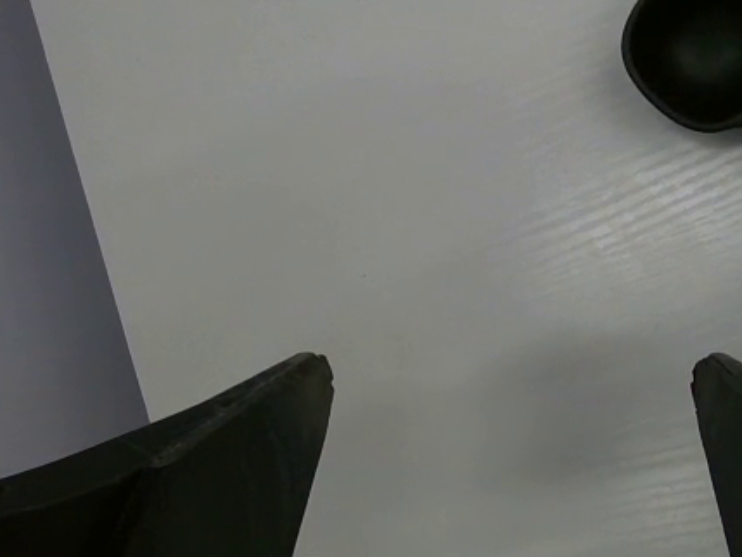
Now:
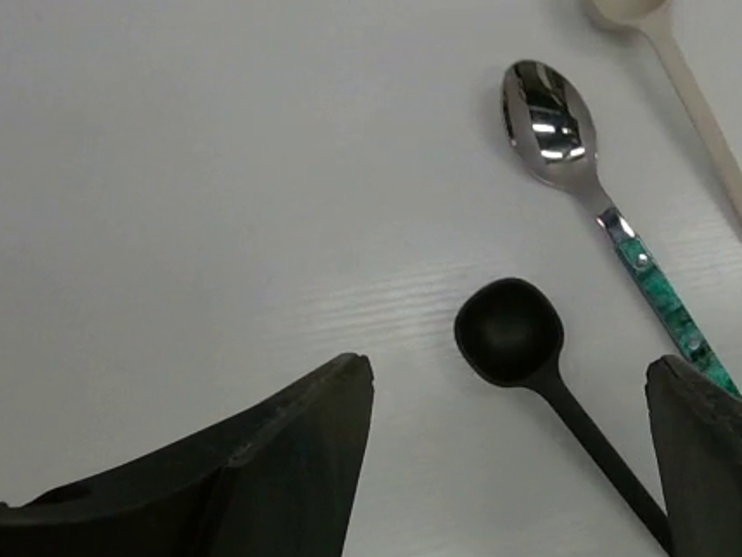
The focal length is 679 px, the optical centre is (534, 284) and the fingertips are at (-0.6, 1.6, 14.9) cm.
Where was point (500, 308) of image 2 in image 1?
[695, 9]
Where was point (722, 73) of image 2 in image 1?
out of view
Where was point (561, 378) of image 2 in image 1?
out of view
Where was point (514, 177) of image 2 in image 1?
out of view
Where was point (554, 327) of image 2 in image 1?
out of view
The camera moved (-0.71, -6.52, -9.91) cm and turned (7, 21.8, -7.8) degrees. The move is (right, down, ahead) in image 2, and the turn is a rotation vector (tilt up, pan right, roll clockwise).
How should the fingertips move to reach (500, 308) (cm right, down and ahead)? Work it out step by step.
Match in image 1: (695, 9)
Lens distortion: small
With the camera's turn undone = (695, 9) rotated by (-7, -21.8, 7.8) degrees = (461, 113)
Parallax in y = 113 − 308 = -195 px
Pixels from centre = 113 − 284 = -171 px
Depth = (focal length × move down − pixels from centre × move ahead) / parallax = (679 × (-6.52) − (-171) × (-9.91)) / (-195) = (-4427.08 − 1694.61) / (-195) = -6121.69 / (-195) = 31.4 cm
Right of the camera = (x − centre x) × depth / focal length = (500 − 534) × 31.4 / 679 = -1.6 cm
Down from the camera = (y − centre y) × depth / focal length = (308 − 284) × 31.4 / 679 = 1.1 cm
From the fingertips = (right, down, depth) − fingertips = (-1.6, 1.1, 31.4) − (-0.6, 1.6, 14.9) = (-1.0, -0.5, 16.5) cm
Between the fingers? no
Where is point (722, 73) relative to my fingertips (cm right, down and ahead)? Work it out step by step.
Match in image 1: out of view, so can't triangulate
Estimated depth ≈ 34.7 cm
Right of the camera = (x − centre x) × depth / focal length = (722 − 534) × 34.7 / 679 = 9.6 cm
Down from the camera = (y − centre y) × depth / focal length = (73 − 284) × 34.7 / 679 = -10.8 cm
From the fingertips = (right, down, depth) − fingertips = (9.6, -10.8, 34.7) − (-0.6, 1.6, 14.9) = (10.2, -12.4, 19.8) cm
Between the fingers? no
